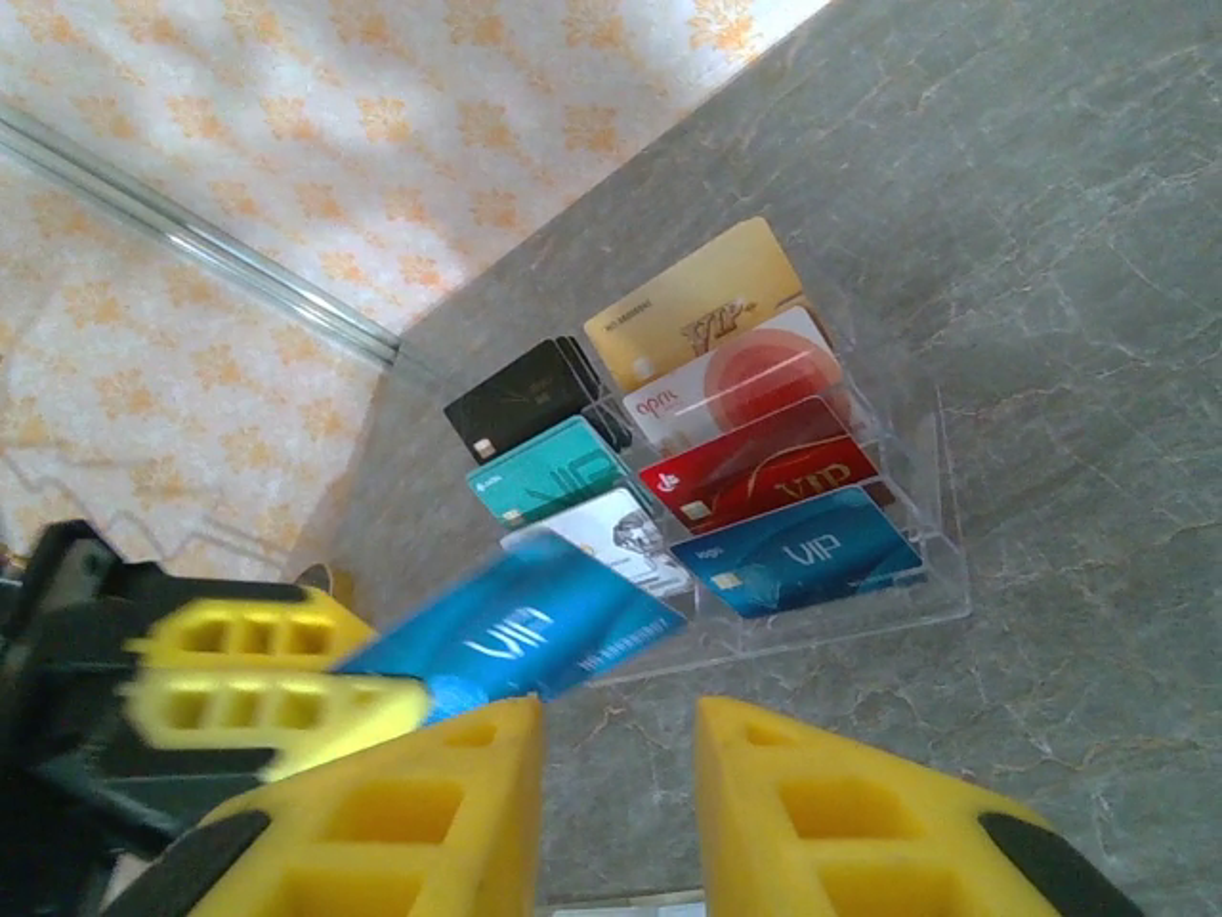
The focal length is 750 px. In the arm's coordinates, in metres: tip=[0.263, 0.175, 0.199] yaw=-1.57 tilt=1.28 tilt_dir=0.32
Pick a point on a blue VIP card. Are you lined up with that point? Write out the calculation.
Blue VIP card: at (825, 549)
Going straight down, the gripper lands at: (1141, 905)
Error right in the picture ≈ -0.049 m
Error up in the picture ≈ 0.115 m
Picture right, in the arm's axes = (cos(yaw), sin(yaw)) = (cos(-1.57), sin(-1.57)) = (0.001, -1.000)
Picture up, in the arm's axes = (-sin(yaw), cos(yaw)) = (1.000, 0.001)
Move = error right × picture right + error up × picture up = -0.049 × (0.001, -1.000) + 0.115 × (1.000, 0.001) = (0.115, 0.049) m
New position = tip + move = (0.263, 0.175) + (0.115, 0.049) = (0.378, 0.224) m
Length of the move = √(0.115² + 0.049²) = 0.125 m
Lined up (within 0.02 m)? 0.125 ≥ 0.02, so no
